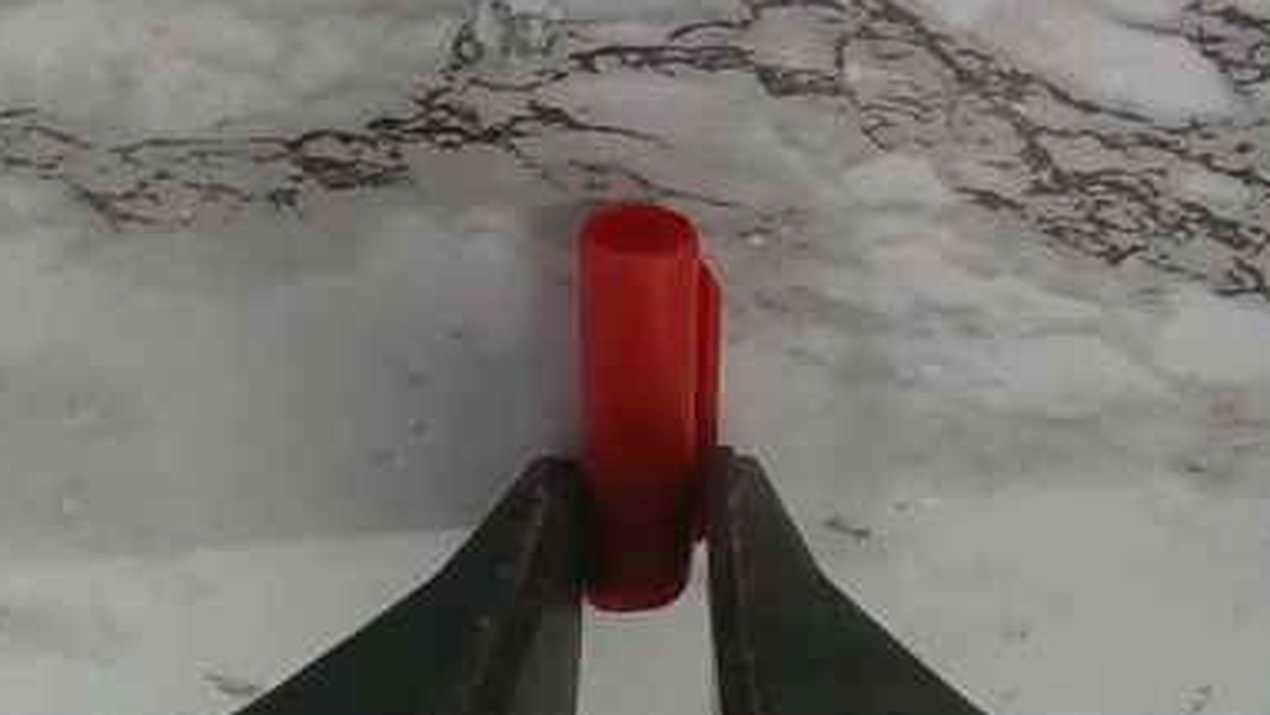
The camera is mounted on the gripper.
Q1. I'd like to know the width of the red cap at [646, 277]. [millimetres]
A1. About 14 mm.

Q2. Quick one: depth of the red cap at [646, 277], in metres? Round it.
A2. About 0.13 m.

